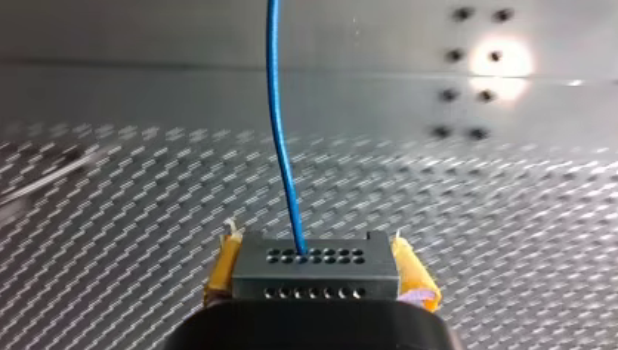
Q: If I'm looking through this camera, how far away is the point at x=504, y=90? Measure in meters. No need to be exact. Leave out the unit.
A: 0.36
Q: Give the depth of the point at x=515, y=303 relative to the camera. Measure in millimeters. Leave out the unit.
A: 421
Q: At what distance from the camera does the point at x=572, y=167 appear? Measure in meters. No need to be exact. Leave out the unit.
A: 0.38
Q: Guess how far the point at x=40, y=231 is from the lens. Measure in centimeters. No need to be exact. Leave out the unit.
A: 42
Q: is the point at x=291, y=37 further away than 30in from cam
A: No.
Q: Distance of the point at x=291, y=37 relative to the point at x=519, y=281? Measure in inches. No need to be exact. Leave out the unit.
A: 12
